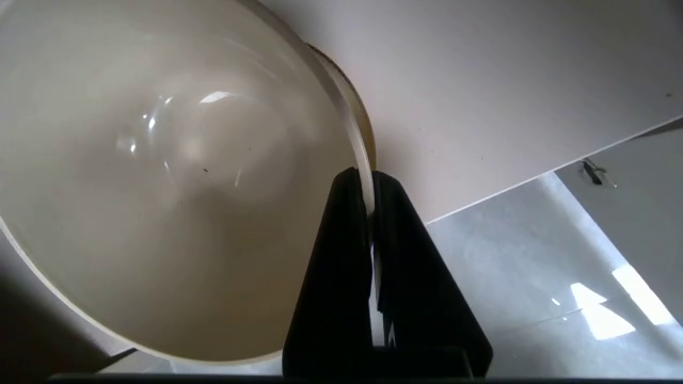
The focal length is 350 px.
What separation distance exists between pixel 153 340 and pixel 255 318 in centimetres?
4.5

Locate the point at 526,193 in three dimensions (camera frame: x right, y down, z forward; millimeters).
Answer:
(289, 5, 544)

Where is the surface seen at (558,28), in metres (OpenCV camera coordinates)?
(0.108, -0.080, 0.173)

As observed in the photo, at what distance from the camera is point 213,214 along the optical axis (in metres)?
0.18

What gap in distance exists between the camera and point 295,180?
0.564 feet

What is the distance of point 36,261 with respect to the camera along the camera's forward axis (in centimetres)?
14.7

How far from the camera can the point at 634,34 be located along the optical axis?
16.2cm

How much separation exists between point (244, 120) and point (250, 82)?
0.063 ft

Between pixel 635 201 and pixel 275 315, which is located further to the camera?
pixel 635 201

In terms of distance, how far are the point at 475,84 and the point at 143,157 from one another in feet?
0.58

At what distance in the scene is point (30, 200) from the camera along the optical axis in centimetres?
14.9

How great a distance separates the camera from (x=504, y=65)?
181 mm

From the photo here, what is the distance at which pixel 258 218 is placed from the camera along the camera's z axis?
0.18 m

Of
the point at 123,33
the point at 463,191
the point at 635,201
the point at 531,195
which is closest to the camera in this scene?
the point at 123,33

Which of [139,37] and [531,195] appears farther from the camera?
[531,195]

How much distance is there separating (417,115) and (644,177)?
0.532ft

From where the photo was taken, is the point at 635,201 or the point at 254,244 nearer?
the point at 254,244

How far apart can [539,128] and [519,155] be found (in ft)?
0.05

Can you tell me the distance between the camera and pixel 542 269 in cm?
53.6

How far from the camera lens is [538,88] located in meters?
0.18

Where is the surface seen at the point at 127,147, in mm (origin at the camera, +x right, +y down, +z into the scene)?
(-105, -21, 172)

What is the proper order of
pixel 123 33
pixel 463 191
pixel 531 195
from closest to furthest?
pixel 123 33 < pixel 463 191 < pixel 531 195
